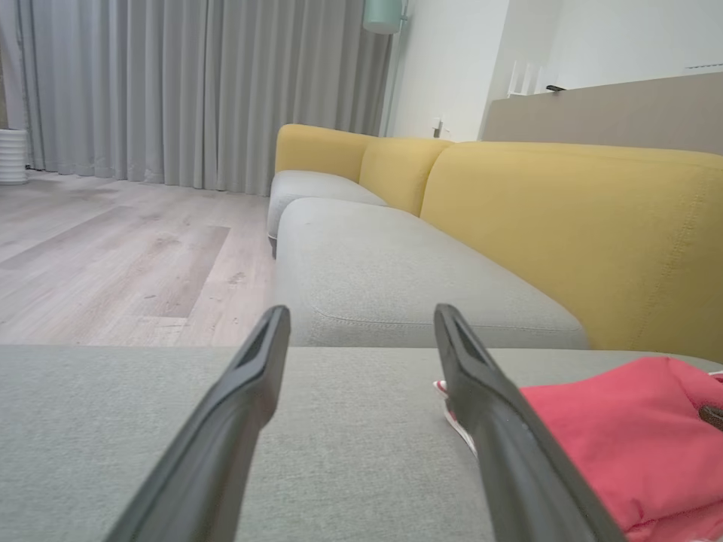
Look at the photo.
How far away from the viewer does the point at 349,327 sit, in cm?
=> 55.1 cm
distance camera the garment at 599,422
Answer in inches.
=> 8.9 in
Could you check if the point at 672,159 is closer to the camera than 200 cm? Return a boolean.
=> true
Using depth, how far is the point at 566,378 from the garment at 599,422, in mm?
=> 180 mm
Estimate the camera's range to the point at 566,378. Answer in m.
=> 0.390 m
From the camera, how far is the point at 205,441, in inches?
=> 2.5 in
